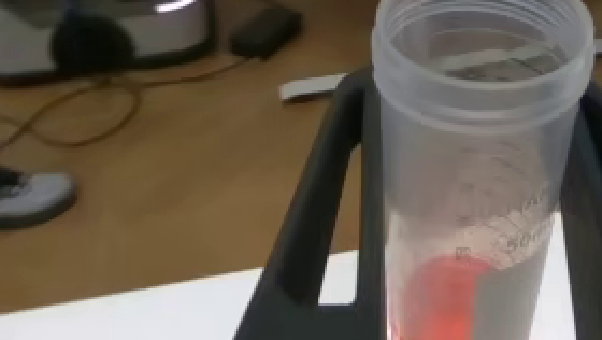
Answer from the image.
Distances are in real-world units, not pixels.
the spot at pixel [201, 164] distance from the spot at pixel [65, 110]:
0.43m.
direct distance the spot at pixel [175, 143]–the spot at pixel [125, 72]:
0.37m.
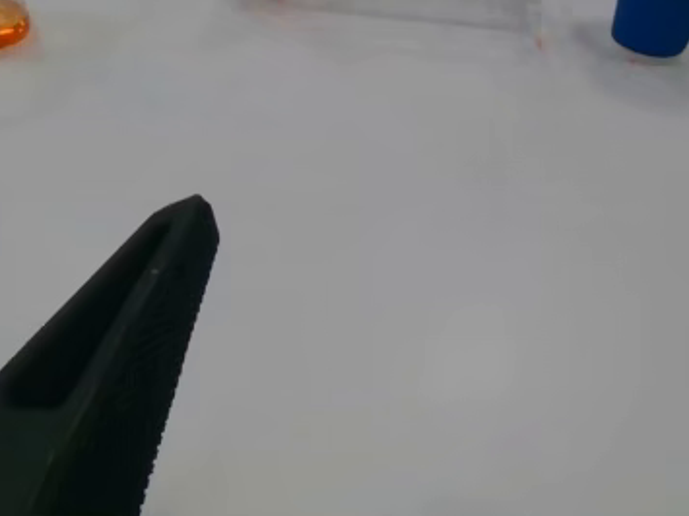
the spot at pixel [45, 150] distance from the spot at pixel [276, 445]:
0.23m.
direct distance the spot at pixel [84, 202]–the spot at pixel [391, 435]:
0.20m.
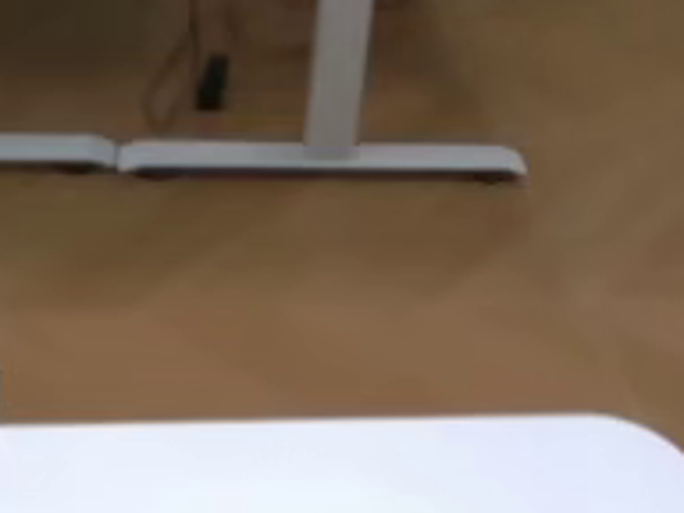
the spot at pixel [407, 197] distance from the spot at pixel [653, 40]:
0.73m.
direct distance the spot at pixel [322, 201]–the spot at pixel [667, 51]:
0.82m.
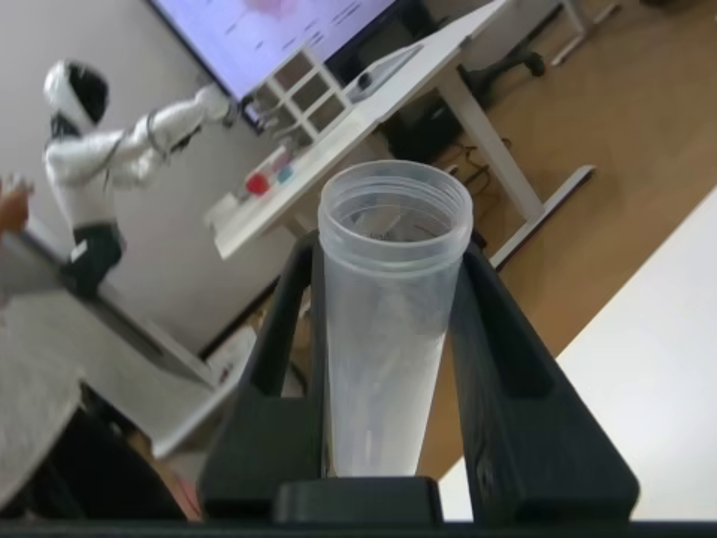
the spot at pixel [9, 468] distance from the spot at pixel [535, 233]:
1.67m.
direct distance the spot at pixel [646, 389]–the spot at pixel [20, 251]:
1.71m.
